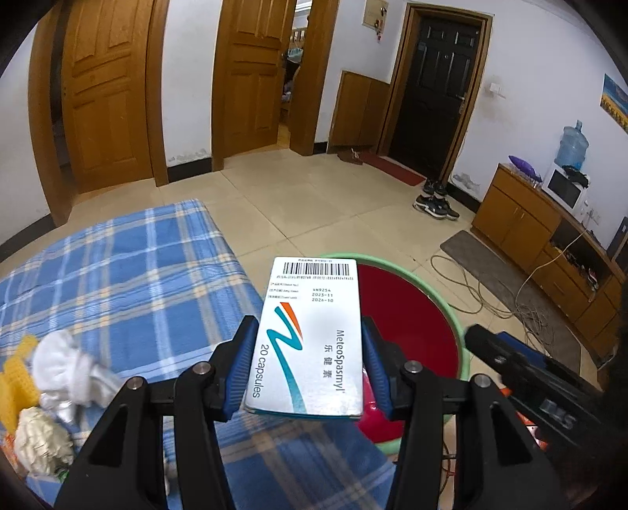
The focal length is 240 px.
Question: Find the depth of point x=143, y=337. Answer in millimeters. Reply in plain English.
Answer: Point x=143, y=337 appears at a camera distance of 171 mm.

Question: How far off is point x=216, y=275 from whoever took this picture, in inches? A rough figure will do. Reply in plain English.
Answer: The depth of point x=216, y=275 is 9 in.

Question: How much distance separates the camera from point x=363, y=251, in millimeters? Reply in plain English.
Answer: From the viewpoint of this photo, point x=363, y=251 is 1190 mm away.

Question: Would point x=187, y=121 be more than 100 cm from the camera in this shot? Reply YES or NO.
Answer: YES

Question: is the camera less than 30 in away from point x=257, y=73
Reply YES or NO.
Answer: NO

